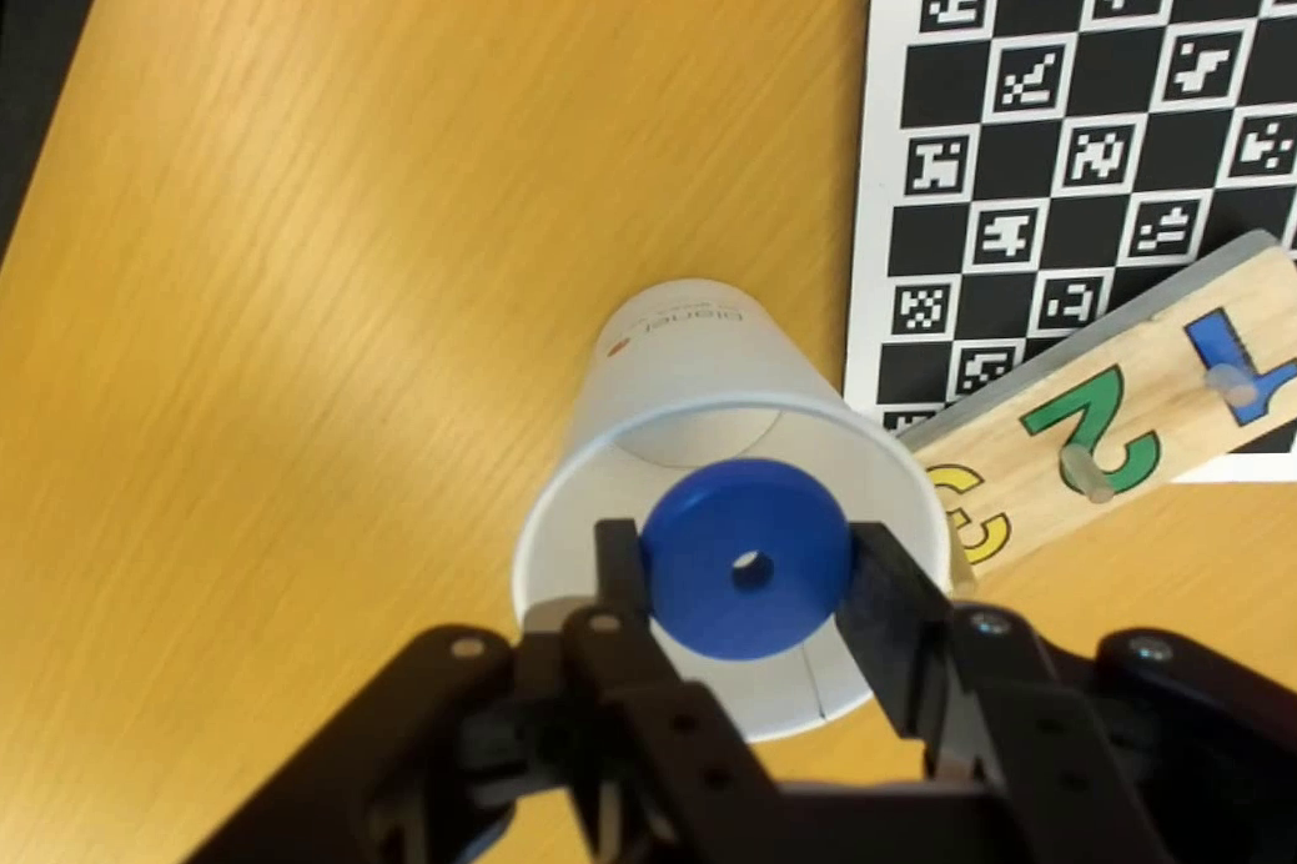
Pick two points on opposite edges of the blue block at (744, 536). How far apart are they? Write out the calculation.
Physical size: about 3.7 cm
Endpoints: (729, 460), (768, 655)
Apparent size = sqrt((768 - 729)^2 + (655 - 460)^2) = 199 px
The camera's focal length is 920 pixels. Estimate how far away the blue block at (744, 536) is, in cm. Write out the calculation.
Distance from the camera = focal length * physical size / apparent size = 920 * 3.7 / 199 = 17.1 cm
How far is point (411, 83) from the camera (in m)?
0.244
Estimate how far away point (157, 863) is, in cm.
42.0
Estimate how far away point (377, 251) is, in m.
0.267
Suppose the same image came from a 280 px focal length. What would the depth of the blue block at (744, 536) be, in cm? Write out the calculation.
Distance from the camera = focal length * physical size / apparent size = 280 * 3.7 / 199 = 5.2 cm
